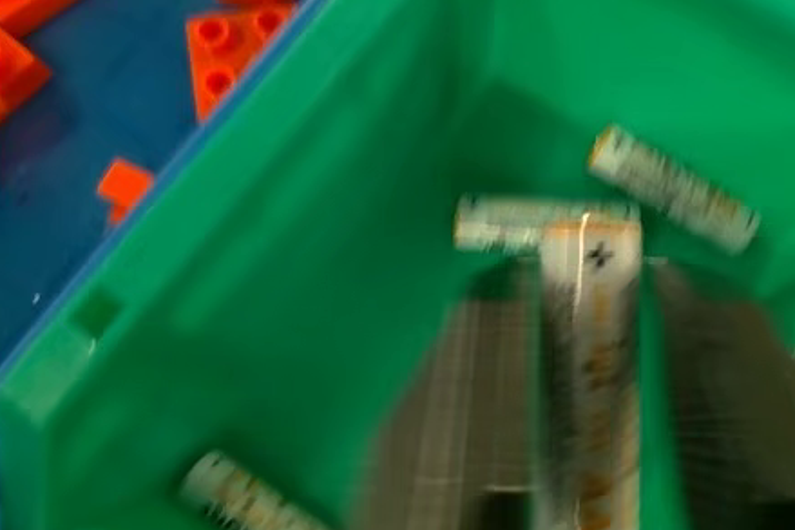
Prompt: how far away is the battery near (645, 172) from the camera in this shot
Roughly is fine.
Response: 20 cm

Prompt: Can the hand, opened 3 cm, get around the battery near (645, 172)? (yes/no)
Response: yes

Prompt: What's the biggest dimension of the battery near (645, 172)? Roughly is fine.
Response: 5 cm

